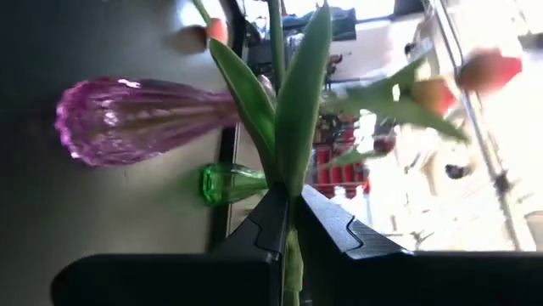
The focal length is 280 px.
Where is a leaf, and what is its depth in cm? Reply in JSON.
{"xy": [299, 96], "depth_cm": 10.1}
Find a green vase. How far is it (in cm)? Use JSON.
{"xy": [232, 182], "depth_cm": 38.8}
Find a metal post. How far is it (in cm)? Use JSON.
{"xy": [498, 178], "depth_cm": 271.6}
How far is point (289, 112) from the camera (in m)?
0.102
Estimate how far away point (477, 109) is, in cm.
279.5
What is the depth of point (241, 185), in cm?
38.8
